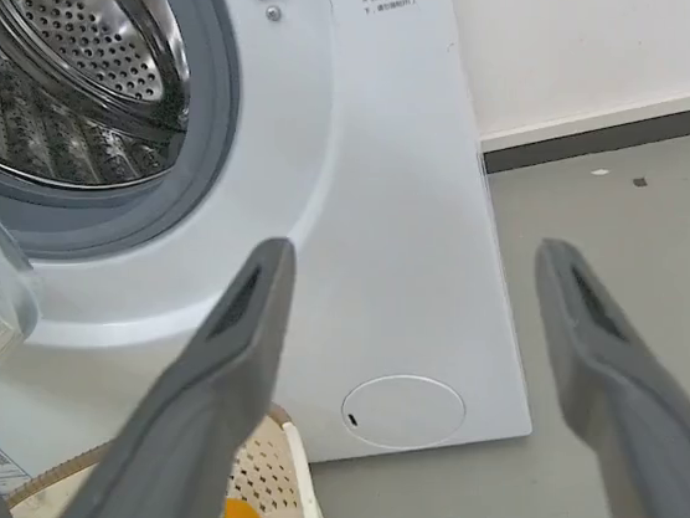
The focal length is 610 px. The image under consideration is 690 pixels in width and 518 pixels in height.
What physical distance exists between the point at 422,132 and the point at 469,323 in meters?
0.178

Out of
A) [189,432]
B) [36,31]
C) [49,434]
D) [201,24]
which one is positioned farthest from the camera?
[36,31]

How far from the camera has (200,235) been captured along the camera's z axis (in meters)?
0.481

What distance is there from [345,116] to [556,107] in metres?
0.615

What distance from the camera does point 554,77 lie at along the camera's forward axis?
33.90 inches

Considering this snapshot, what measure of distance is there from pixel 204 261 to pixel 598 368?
17.33 inches

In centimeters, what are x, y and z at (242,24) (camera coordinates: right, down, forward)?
(-6.3, -14.4, 37.2)

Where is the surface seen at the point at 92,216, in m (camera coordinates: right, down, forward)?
(-0.200, -0.034, 0.500)

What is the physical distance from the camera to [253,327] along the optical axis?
0.301 ft

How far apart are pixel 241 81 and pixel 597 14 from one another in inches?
24.45

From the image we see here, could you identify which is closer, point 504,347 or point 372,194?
point 372,194

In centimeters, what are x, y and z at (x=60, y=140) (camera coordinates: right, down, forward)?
(-33.9, -14.2, 74.6)

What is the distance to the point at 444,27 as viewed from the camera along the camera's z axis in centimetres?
33.6

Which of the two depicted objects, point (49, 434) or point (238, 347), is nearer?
point (238, 347)

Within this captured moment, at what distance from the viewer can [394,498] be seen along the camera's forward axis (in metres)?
0.612

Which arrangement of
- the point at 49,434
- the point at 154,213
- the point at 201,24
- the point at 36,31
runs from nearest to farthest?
1. the point at 201,24
2. the point at 154,213
3. the point at 49,434
4. the point at 36,31

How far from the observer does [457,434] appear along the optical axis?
23.12 inches

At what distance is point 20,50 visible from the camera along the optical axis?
0.758 meters

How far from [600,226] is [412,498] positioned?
0.455 m

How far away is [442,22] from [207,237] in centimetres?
24.6

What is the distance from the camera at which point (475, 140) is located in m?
0.386

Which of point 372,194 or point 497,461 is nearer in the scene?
point 372,194

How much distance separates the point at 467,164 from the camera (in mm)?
394
